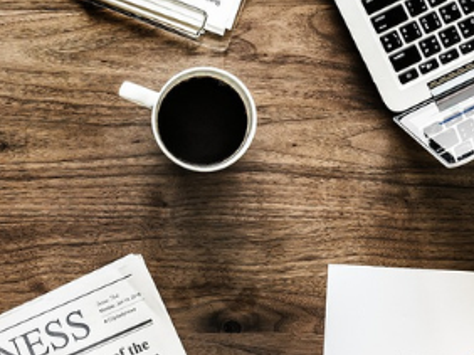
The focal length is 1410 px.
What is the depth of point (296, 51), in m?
1.207
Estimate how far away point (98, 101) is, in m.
1.214
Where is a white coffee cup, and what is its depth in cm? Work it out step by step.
Location: (199, 116)
Endpoints: (120, 88), (252, 137)
Size in pixels = √((252 - 120)² + (137 - 88)²) = 141 px
Physical size ≈ 11.8 cm
Distance from the camera = focal length × physical size / size in pixels = 1410 × 11.8 / 141 = 118.0 cm
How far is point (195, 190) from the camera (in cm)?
121.5
